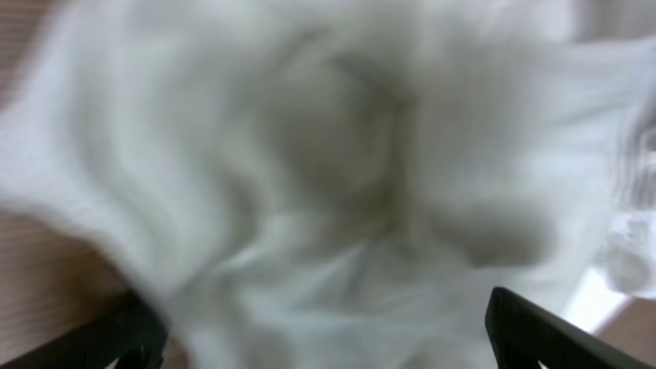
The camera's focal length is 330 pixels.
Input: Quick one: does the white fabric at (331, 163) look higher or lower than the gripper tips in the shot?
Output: higher
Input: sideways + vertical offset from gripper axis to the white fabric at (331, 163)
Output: right: 0.002 m; up: 0.030 m
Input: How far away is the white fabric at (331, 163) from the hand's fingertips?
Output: 0.044 m
